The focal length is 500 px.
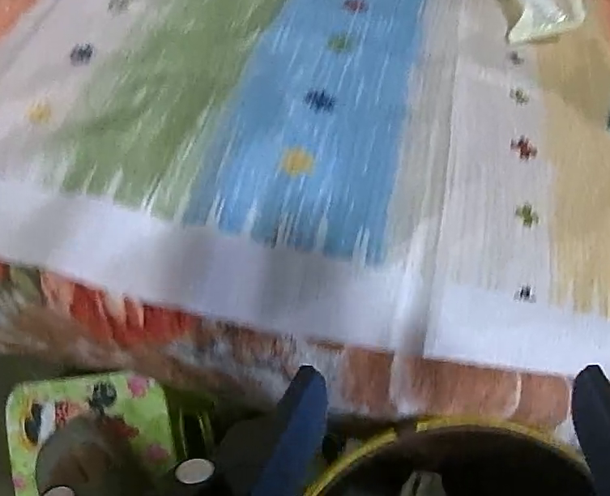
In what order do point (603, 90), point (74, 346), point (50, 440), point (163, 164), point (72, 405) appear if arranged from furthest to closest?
point (72, 405) → point (50, 440) → point (603, 90) → point (74, 346) → point (163, 164)

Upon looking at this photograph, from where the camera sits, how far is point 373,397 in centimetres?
27.9

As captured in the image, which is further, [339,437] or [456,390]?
[339,437]

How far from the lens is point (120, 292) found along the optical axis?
0.860ft

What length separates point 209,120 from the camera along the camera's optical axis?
30.8cm

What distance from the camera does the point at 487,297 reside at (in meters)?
0.265

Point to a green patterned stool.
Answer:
[89,434]

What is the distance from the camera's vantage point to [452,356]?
0.256 metres

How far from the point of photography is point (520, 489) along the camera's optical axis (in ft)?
1.121

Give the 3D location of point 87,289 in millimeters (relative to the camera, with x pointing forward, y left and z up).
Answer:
(267, 127, -22)

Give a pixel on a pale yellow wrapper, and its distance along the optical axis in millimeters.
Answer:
[541,6], 360 millimeters

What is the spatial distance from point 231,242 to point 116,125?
0.381 ft

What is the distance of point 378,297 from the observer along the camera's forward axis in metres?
0.265

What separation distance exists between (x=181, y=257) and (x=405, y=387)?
5.69 inches

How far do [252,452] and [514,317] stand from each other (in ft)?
0.709

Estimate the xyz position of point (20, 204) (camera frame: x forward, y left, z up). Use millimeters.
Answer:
(275, 181, 26)

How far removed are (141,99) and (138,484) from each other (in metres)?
0.372

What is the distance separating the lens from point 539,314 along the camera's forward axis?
0.861ft
